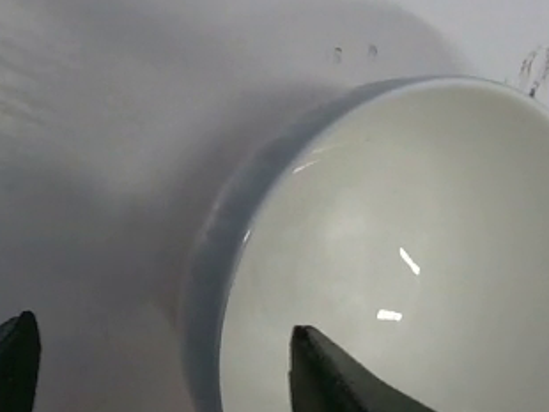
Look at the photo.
From where the picture was taken, the spot at pixel column 170, row 251 is about 20 cm away.
The depth of the spot at pixel column 514, row 25 is 25 cm.
The distance of the spot at pixel column 170, row 251 from the spot at pixel column 411, row 152 is about 7 cm.
The spot at pixel column 505, row 361 appears at a camera distance of 21 cm.
The extra depth of the spot at pixel column 362, row 52 over the spot at pixel column 66, row 280 is 4 cm.
Along the camera's viewing axis, the spot at pixel column 411, row 152 is 21 cm out.
